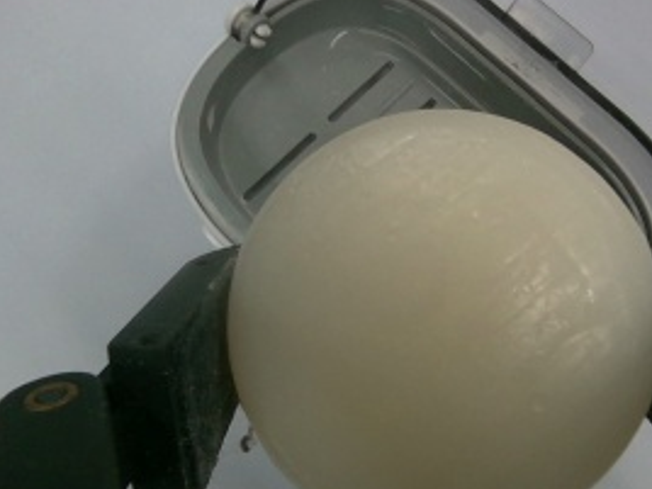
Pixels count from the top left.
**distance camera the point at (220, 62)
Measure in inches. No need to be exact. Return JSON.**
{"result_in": 6}

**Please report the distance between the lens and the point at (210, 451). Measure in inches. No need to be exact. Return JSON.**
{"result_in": 3}

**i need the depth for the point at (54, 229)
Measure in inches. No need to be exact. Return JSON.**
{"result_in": 8}

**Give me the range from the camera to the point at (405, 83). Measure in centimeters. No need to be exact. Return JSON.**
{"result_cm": 15}

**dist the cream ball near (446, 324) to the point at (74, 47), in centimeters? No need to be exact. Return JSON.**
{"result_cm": 19}

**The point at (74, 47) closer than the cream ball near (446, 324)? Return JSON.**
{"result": false}

